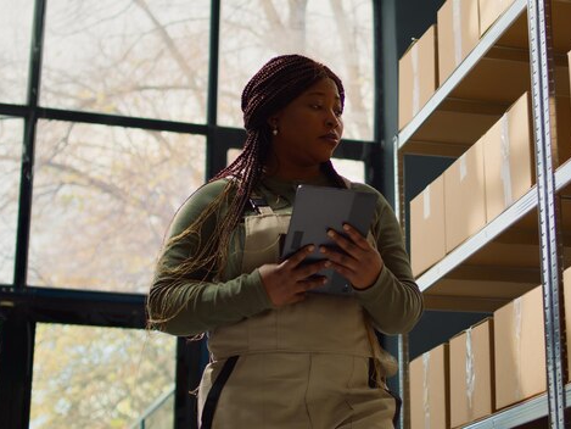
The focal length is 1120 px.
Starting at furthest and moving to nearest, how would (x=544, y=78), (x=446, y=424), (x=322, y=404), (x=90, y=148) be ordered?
(x=90, y=148) → (x=446, y=424) → (x=544, y=78) → (x=322, y=404)

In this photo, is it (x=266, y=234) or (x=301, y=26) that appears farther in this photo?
(x=301, y=26)

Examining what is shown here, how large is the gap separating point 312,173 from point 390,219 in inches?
6.8

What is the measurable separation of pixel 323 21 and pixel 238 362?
13.0ft

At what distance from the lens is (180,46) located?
545 cm

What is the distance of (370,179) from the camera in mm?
5487

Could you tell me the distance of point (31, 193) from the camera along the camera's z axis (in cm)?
505

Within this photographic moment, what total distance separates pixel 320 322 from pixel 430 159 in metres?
3.48

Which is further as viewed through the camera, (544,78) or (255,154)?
(544,78)

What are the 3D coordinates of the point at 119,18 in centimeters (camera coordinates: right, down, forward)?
(-80, -94, 543)

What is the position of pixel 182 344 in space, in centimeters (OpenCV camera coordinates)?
(-46, 58, 503)

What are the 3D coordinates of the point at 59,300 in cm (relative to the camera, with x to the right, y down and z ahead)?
(-99, 38, 494)

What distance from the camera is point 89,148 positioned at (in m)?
5.20

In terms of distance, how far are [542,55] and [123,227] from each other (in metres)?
2.77

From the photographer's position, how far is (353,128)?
556cm

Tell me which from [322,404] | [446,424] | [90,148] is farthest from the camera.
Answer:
[90,148]

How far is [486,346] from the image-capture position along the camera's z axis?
9.85ft

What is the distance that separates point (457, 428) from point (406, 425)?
454 mm

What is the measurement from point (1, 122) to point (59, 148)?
28cm

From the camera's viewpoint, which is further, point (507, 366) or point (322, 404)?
point (507, 366)

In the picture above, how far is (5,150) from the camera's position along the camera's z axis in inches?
200

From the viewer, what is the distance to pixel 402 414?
3.70 m

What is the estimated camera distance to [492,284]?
364 centimetres
